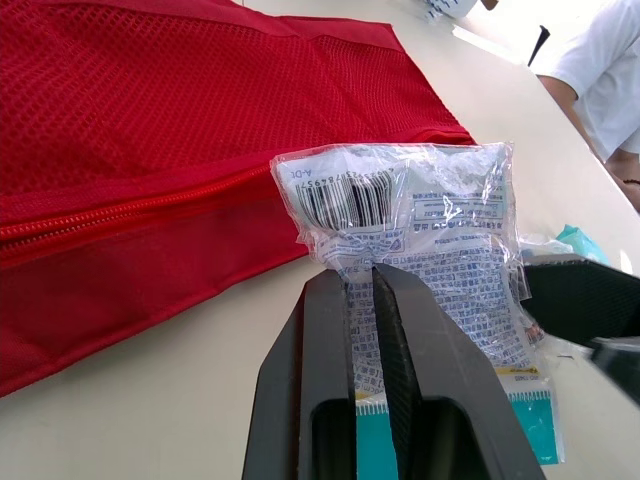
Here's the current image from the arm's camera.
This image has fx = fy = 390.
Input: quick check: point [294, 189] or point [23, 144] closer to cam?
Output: Point [294, 189]
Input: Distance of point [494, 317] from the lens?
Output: Around 117 mm
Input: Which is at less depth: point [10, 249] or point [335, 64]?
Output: Point [10, 249]
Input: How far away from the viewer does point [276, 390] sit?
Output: Around 62 mm
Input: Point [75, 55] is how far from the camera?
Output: Around 164 mm
